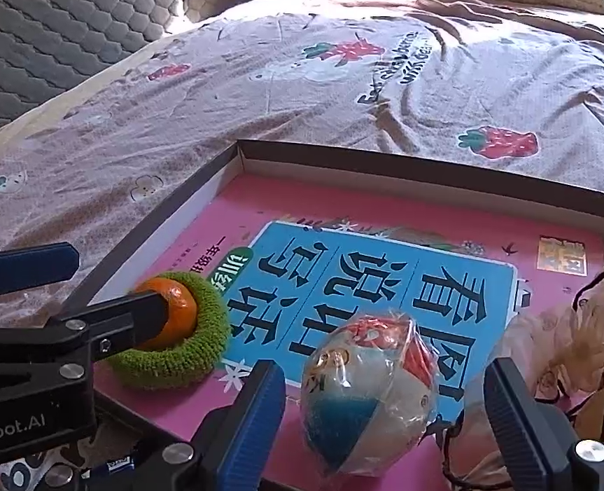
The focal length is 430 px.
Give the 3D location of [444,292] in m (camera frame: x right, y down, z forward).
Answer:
(0.078, 0.026, 0.226)

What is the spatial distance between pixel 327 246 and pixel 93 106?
478 mm

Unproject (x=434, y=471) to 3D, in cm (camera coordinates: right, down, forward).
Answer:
(5.0, 9.2, 15.0)

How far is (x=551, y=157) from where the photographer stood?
0.318 metres

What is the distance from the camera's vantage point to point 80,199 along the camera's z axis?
36.6 centimetres

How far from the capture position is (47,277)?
184 mm

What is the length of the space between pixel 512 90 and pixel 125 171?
1.348 feet

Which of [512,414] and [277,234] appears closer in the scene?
[512,414]

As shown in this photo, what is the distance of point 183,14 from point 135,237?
35.29 inches

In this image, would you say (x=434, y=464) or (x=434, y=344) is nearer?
(x=434, y=464)

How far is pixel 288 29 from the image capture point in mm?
667

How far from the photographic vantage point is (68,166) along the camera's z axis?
428 millimetres

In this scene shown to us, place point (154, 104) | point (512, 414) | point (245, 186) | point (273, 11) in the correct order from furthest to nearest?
1. point (273, 11)
2. point (154, 104)
3. point (245, 186)
4. point (512, 414)

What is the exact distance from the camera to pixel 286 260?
268 mm

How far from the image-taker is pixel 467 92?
0.421 m

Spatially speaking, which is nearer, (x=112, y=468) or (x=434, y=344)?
(x=112, y=468)

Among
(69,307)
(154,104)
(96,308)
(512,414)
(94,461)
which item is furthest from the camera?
(154,104)

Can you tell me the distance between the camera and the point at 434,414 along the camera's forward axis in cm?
17.2

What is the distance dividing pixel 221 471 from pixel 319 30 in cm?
68.6

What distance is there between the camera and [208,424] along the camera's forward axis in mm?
92

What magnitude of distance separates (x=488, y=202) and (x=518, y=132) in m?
0.136

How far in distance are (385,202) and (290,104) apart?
20.1cm

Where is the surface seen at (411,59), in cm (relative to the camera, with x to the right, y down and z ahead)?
(13.0, -23.8, 49.8)
